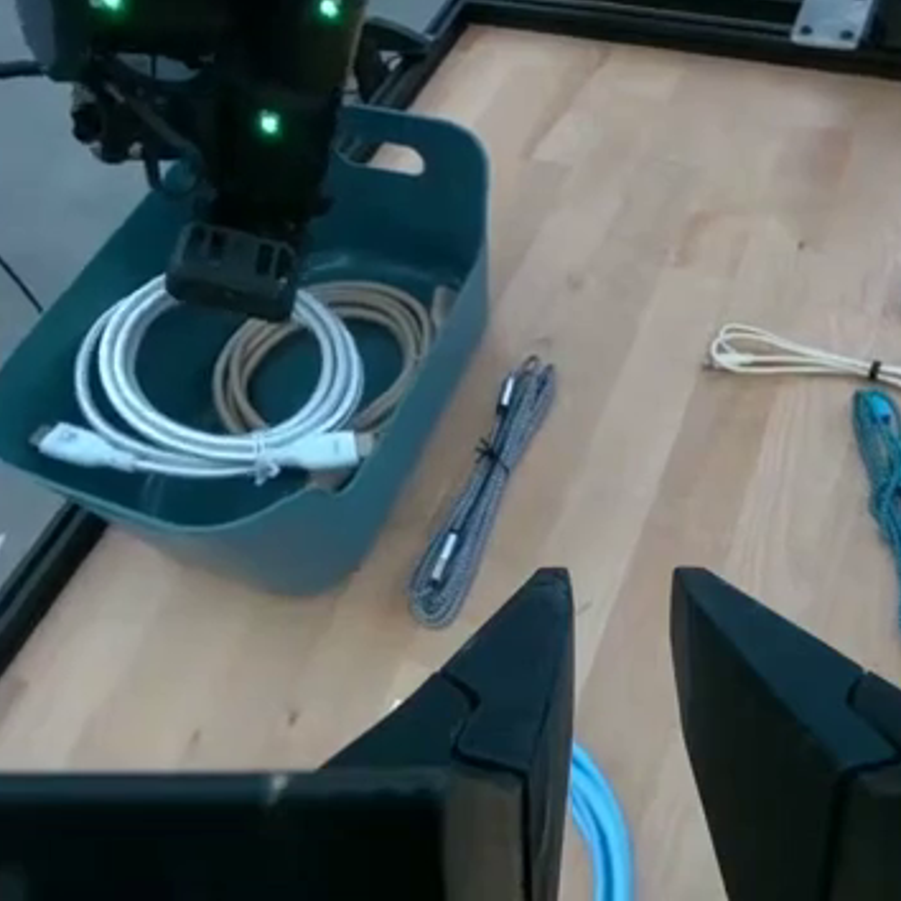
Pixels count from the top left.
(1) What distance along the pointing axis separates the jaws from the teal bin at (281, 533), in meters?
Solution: 0.238 meters
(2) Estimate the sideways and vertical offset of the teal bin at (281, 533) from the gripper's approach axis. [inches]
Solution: left 5.0 inches, down 4.1 inches
